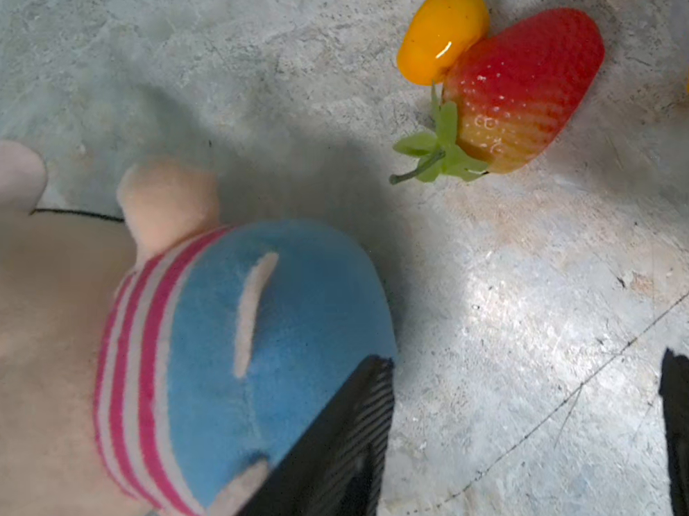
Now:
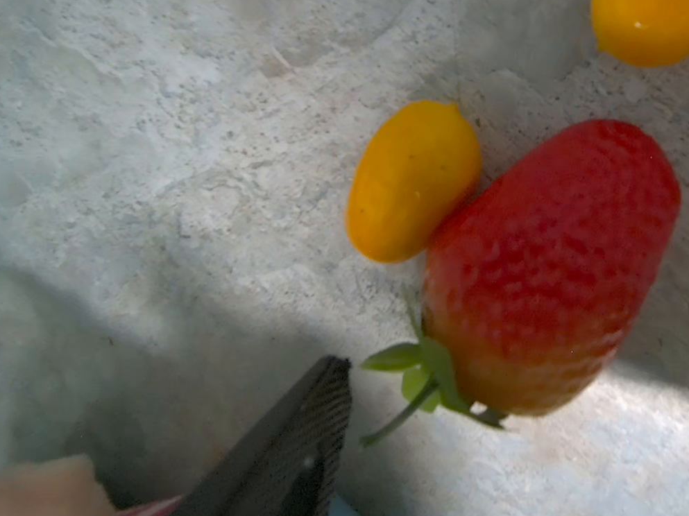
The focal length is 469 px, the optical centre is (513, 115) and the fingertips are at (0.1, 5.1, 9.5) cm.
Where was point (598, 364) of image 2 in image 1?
[542, 149]
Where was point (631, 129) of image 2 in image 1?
[581, 13]
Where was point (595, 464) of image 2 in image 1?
[533, 246]
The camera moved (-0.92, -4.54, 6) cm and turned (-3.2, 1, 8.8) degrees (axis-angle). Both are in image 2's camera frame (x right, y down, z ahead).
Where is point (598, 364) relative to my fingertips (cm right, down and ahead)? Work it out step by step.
Same point in image 1: (542, 149)
Lens distortion: small
Corrected for the turn = (542, 149) rotated by (3.2, -1, -8.8) degrees = (537, 119)
Disparity in y = 119 - 364 = -245 px
Pixels from centre = 119 - 115 = 4 px
Depth = (focal length * move down - pixels from centre * move ahead) / disparity = (469 * (-4.54) - 4 * 6) / (-245) = (-2129.26 - 24) / (-245) = -2153.26 / (-245) = 8.8 cm
Right of the camera ≈ 1.6 cm
Down from the camera ≈ 4.4 cm
From the fingertips = (right, down, depth) - fingertips = (1.6, 4.4, 8.8) - (0.1, 5.1, 9.5) = (1.5, -0.7, -0.7) cm
Between the fingers? yes
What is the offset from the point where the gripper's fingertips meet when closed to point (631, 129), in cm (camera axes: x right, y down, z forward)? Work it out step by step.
Same point in image 1: (581, 13)
Lens distortion: small
Corrected for the turn = (581, 13) rotated by (3.2, -1, -8.8) degrees = (555, -23)
Disparity in y = -23 - 129 = -152 px
Pixels from centre = -23 - 115 = -138 px
Depth = (focal length * move down - pixels from centre * move ahead) / disparity = (469 * (-4.54) - (-138) * 6) / (-152) = (-2129.26 - (-828)) / (-152) = -1301.26 / (-152) = 8.6 cm
Right of the camera = (x - centre x) * depth / focal length = (631 - 513) * 8.6 / 469 = 2.2 cm
Down from the camera = (y - centre y) * depth / focal length = (129 - 115) * 8.6 / 469 = 0.3 cm
From the fingertips = (right, down, depth) - fingertips = (2.2, 0.3, 8.6) - (0.1, 5.1, 9.5) = (2.1, -4.8, -0.9) cm
Between the fingers? no
